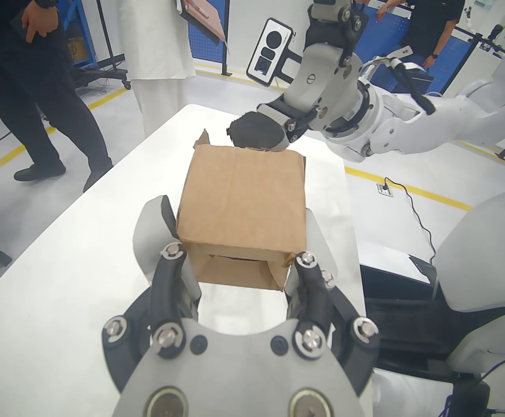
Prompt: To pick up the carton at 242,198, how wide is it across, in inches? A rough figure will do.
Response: 3 inches

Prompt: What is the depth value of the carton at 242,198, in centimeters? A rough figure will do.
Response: 11 centimeters

